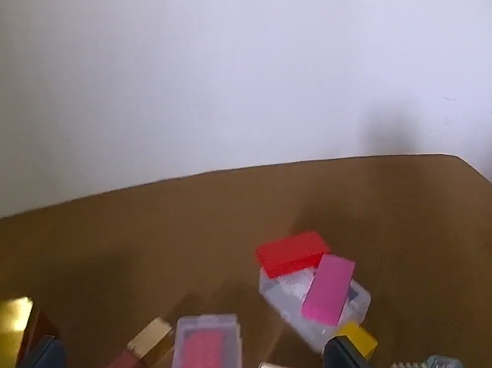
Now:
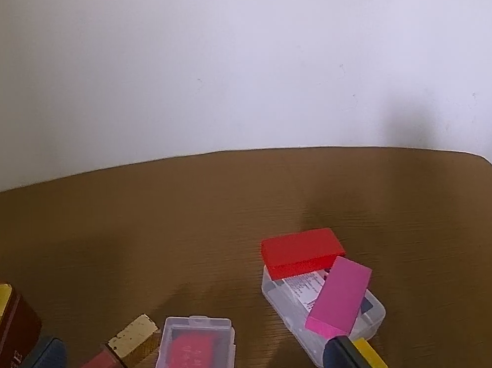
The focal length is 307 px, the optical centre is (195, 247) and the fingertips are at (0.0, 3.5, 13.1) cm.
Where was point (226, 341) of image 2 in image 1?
[233, 335]
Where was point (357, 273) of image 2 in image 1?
[342, 266]
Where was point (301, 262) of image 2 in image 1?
[293, 262]
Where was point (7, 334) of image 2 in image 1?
[29, 348]
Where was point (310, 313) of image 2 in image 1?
[304, 304]
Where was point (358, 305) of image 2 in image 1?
[345, 293]
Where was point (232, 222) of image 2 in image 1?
[229, 234]
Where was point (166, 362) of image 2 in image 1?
[181, 359]
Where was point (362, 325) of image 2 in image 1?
[349, 311]
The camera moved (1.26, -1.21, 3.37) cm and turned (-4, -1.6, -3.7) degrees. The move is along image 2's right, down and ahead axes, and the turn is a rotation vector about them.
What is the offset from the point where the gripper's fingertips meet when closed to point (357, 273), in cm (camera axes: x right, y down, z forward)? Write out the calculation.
Match in image 1: (342, 266)
Lens distortion: large, but it has little effect on this depth
Corrected for the turn = (342, 266) rotated by (4, 1.6, 3.7) degrees = (351, 254)
Parallax in y = 254 − 273 = -19 px
Pixels from centre = 254 − 247 = 7 px
Depth = (focal length × move down − pixels from centre × move ahead) / parallax = (307 × (-1.21) − 7 × 3.37) / (-19) = (-371.47 − 23.59) / (-19) = -395.06 / (-19) = 20.8 cm
Right of the camera ≈ 12.2 cm
Down from the camera ≈ 1.9 cm
From the fingertips = (right, down, depth) − fingertips = (12.2, 1.9, 20.8) − (0.0, 3.5, 13.1) = (12.2, -1.6, 7.7) cm
Would the fingertips close on that exact spot? no
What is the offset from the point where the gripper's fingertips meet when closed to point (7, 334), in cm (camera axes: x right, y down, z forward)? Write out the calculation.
Match in image 1: (29, 348)
Lens distortion: too large to triangulate
Depth ≈ 20.4 cm
Right of the camera ≈ -15.0 cm
Down from the camera ≈ 6.9 cm
From the fingertips = (right, down, depth) − fingertips = (-15.0, 6.9, 20.4) − (0.0, 3.5, 13.1) = (-15.0, 3.4, 7.3) cm
Would the fingertips close on that exact spot? no
